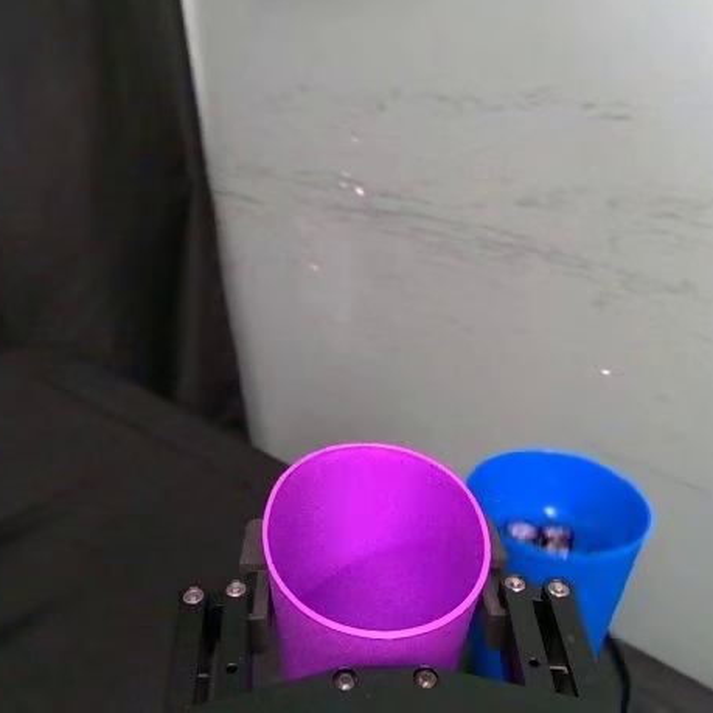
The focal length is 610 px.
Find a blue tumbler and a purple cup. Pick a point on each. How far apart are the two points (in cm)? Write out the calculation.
Blue tumbler: pixel (532, 486), depth ≈ 24.9 cm
Purple cup: pixel (376, 535), depth ≈ 17.0 cm
Gap across the image ≈ 7.0 cm
Depth gap = 24.9 - 17.0 = 7.9 cm
Total distance = √(gap across the image² + depth gap²) = √(7.0² + 7.9²) = 10.6 cm
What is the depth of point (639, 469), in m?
0.607
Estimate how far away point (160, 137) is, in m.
0.842
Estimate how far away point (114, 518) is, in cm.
48.2
